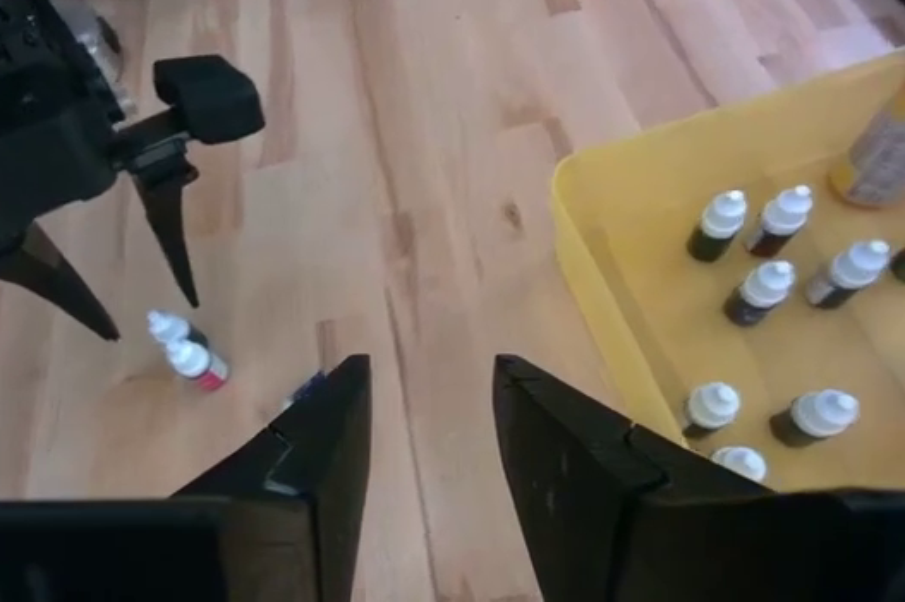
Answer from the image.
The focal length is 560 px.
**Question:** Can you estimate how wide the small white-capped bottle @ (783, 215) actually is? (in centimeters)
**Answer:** My estimate is 2.0 cm.

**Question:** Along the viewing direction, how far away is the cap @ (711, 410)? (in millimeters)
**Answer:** That's 233 mm.

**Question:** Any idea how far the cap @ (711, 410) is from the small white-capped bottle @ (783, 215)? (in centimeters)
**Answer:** Roughly 10.9 cm in a straight line.

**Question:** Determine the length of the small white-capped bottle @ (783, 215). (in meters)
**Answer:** I'd guess 0.042 m.

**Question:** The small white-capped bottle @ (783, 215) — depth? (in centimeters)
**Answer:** The depth is 26.7 cm.

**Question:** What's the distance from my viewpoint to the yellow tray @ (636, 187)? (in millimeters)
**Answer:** 297 mm from the camera.

